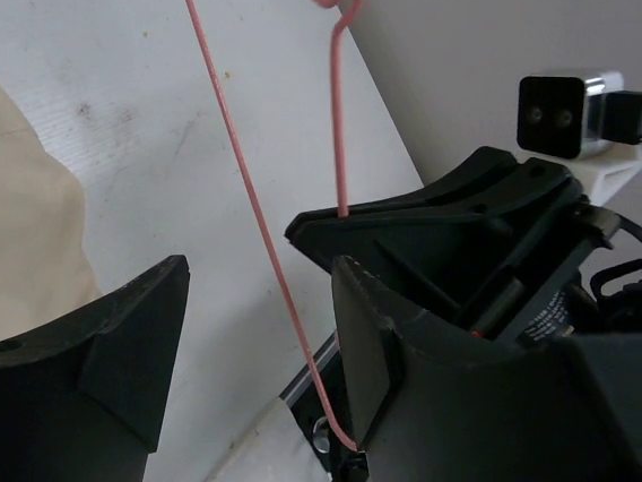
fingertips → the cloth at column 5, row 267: 17.0 centimetres.
